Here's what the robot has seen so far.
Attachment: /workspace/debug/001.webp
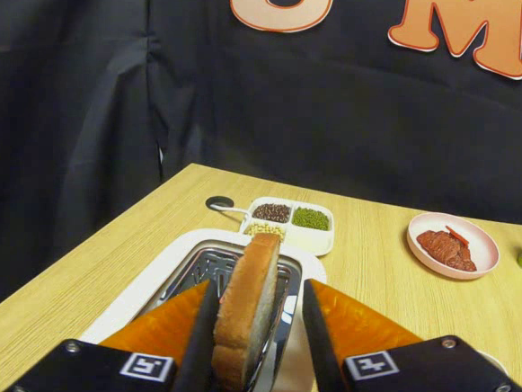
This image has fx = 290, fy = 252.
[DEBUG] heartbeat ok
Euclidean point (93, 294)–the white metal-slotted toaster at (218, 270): 23.5 cm.
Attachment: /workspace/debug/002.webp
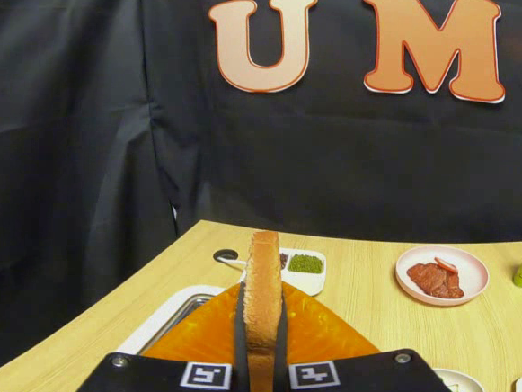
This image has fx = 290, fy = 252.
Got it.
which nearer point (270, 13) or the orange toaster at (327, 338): The orange toaster at (327, 338).
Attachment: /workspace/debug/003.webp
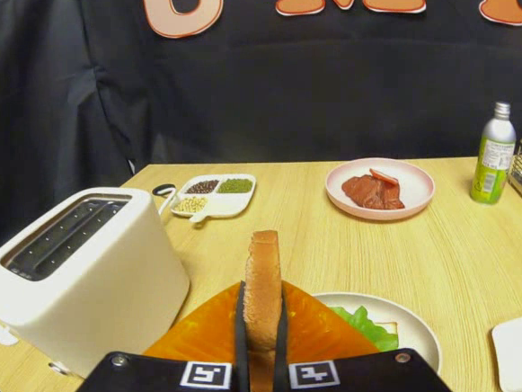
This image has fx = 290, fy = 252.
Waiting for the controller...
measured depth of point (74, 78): 75.4 cm.
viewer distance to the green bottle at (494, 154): 37.6 cm.
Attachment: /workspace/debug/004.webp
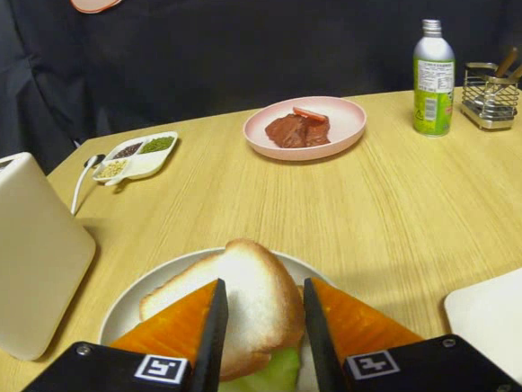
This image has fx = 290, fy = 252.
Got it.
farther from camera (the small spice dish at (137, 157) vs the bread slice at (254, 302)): The small spice dish.
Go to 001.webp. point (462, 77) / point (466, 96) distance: 5.3 cm.
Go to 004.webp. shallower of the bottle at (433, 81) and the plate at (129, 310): The plate.
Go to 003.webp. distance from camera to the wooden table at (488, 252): 33.0 cm.
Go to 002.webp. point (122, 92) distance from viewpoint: 77.3 cm.
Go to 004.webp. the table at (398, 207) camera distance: 30.7 cm.
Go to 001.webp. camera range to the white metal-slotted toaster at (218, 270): 20.7 cm.
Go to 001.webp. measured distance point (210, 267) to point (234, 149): 70.7 cm.
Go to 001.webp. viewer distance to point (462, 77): 51.4 cm.
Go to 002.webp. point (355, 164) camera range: 74.1 cm.
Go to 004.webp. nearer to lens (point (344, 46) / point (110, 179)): Point (110, 179).
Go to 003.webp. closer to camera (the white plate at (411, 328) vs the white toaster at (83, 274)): The white toaster.
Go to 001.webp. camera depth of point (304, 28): 60.4 cm.
